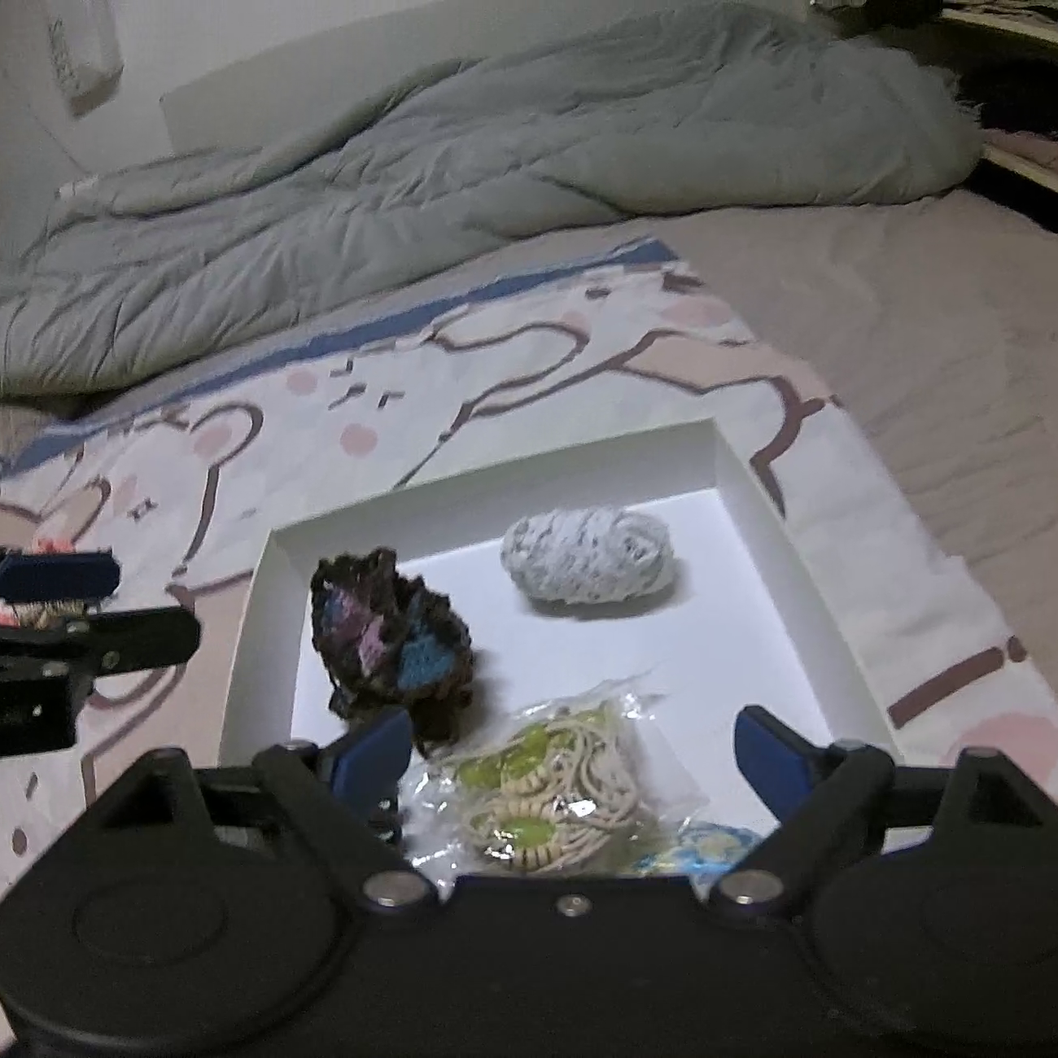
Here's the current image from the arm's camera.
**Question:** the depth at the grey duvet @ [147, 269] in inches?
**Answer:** Roughly 24.1 inches

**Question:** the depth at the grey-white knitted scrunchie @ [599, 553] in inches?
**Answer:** Roughly 11.1 inches

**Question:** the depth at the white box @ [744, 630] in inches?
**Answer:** Roughly 11.3 inches

